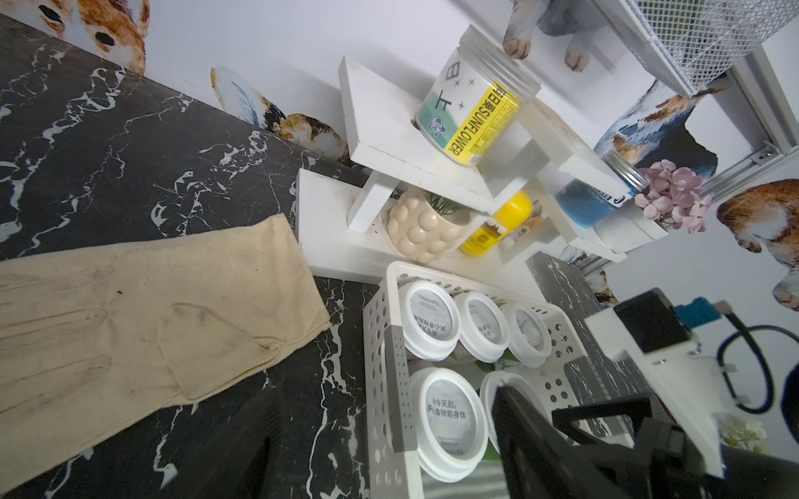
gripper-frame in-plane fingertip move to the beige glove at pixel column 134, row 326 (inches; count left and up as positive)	[7.0, -1.8]
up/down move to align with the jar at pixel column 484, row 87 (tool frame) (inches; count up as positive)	3.6
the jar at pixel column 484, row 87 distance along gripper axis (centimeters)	20.1
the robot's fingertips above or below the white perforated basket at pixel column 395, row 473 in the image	above
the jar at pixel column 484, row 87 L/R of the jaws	right
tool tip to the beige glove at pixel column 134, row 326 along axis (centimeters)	8.5
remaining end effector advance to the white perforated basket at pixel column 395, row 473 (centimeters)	4.1
